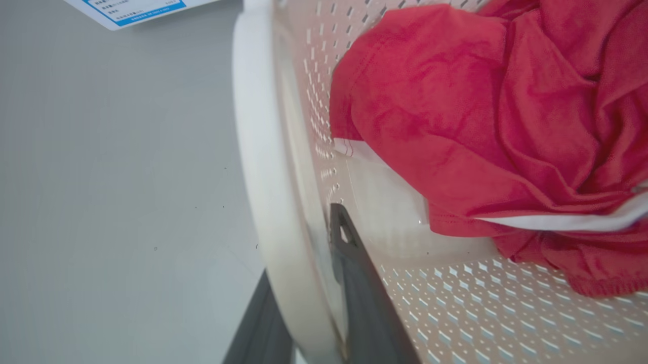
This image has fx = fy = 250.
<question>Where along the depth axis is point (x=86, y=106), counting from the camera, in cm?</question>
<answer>About 22.0 centimetres from the camera.</answer>
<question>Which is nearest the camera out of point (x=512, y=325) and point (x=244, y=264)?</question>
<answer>That's point (x=512, y=325).</answer>
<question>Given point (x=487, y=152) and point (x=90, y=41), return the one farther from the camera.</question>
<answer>Looks like point (x=90, y=41).</answer>
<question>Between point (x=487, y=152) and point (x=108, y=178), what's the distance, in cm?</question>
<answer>The distance is about 31.4 centimetres.</answer>
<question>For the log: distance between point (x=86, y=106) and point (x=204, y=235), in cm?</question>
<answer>About 16.0 centimetres.</answer>
